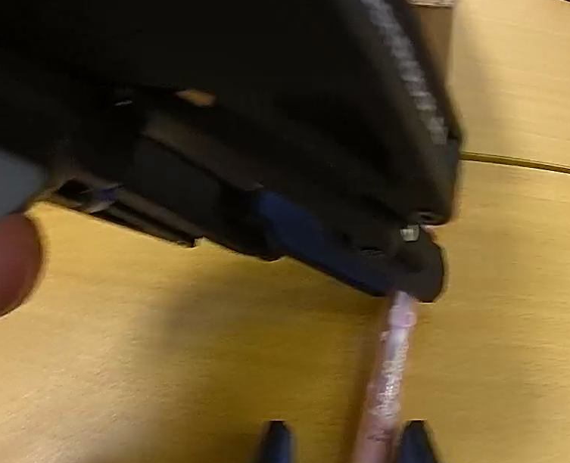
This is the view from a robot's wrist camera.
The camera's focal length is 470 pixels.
Which one is closer up, the spot at pixel (157, 400) or the spot at pixel (229, 101)?
Answer: spot at pixel (229, 101)
Which one is closer up, the spot at pixel (403, 421) or the spot at pixel (206, 287)?
Answer: spot at pixel (403, 421)
Which one is closer up, the spot at pixel (94, 258) or the spot at pixel (478, 1)?
Answer: spot at pixel (94, 258)
For this image, determine the depth of the spot at pixel (108, 247). In cm, please. Roughly is fine.
Answer: 20
distance the spot at pixel (108, 247) and the spot at pixel (403, 421)
In cm, please. Roughly is fine.
Answer: 15
How far does the spot at pixel (206, 287) sit from the spot at pixel (94, 258) (cm)? Roughly is fine.
Answer: 6
Based on this photo, what's the distance between the spot at pixel (157, 400) and the spot at pixel (478, 1) (cm)? Roughly is fine.
Answer: 49
